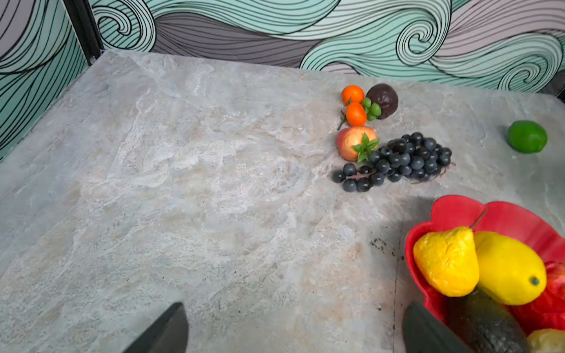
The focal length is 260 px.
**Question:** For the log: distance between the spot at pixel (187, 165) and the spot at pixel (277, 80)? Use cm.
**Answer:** 27.6 cm or so.

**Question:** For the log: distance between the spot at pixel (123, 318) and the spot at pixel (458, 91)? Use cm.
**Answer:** 75.6 cm or so.

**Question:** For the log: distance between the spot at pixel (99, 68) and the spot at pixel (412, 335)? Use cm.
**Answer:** 61.9 cm or so.

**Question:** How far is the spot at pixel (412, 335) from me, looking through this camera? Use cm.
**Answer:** I'd estimate 8.8 cm.

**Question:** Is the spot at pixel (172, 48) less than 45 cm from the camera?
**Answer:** No.

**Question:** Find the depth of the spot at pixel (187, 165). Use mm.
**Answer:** About 378 mm from the camera.

